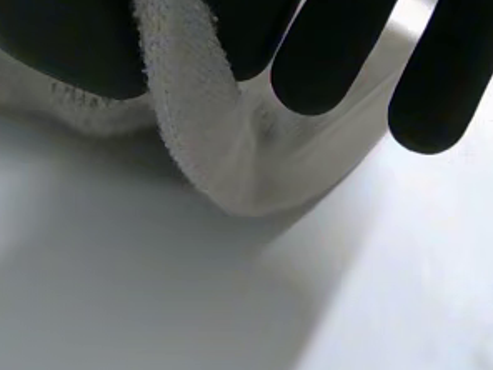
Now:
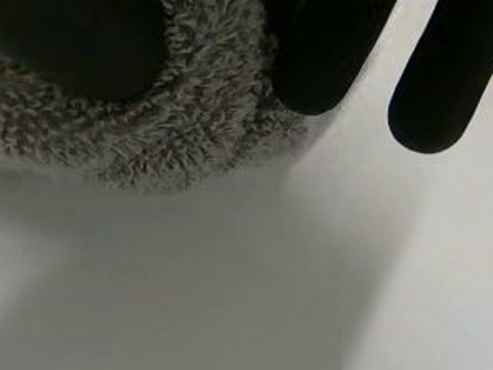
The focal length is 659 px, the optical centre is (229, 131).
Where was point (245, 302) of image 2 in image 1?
out of view
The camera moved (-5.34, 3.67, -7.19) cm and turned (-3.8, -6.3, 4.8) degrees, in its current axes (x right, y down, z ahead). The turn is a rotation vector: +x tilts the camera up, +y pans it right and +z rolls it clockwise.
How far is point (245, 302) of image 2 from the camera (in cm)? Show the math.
In image 1: out of view, so can't triangulate
Depth ≈ 16.5 cm
